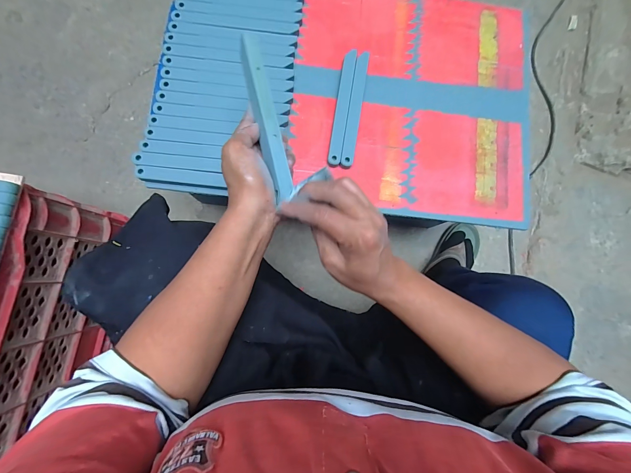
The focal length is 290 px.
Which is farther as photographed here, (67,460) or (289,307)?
(289,307)

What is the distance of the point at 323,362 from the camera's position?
358 mm

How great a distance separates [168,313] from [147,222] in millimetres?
125

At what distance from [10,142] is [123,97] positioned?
28.5cm

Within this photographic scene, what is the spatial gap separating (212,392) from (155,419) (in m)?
0.08

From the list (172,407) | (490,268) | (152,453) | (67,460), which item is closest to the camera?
(67,460)

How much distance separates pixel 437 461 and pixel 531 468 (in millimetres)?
63

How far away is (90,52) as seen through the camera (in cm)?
77.4

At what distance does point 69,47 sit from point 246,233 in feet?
3.01

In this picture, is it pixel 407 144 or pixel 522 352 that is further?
pixel 407 144

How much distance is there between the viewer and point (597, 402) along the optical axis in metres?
0.23

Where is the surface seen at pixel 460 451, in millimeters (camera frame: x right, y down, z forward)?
(95, 140, 192)

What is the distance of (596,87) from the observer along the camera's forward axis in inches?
33.29

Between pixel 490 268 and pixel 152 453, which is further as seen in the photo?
pixel 490 268

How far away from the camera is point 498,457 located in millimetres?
193

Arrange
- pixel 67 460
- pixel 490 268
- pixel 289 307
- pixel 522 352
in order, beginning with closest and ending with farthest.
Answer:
pixel 67 460, pixel 522 352, pixel 289 307, pixel 490 268

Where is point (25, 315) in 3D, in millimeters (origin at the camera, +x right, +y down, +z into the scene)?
(-459, 124, 465)

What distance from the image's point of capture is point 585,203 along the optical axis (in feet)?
2.76

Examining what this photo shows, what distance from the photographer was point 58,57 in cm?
76.4

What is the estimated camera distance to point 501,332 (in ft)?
0.91

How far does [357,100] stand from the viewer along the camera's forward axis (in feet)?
1.56

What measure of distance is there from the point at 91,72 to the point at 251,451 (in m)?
0.98

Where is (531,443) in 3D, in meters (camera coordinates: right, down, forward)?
(0.153, 0.147, 0.208)
